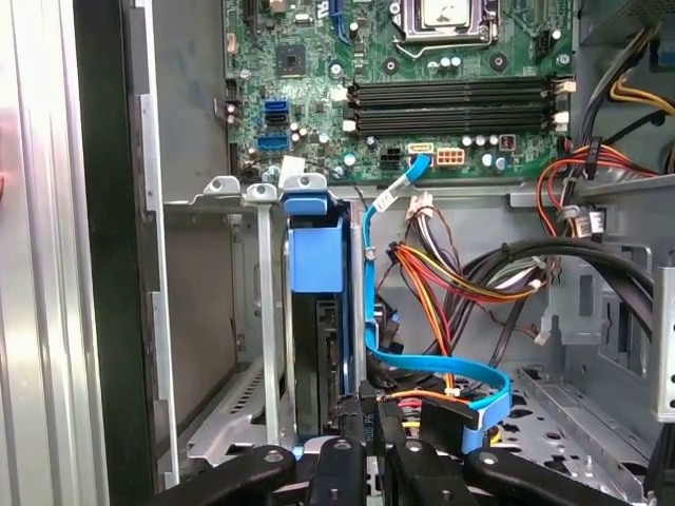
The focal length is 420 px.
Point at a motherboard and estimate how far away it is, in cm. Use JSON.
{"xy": [350, 86], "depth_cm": 28.7}
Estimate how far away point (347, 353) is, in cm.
18.4
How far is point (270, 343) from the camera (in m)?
0.179
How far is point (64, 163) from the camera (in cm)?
34.2
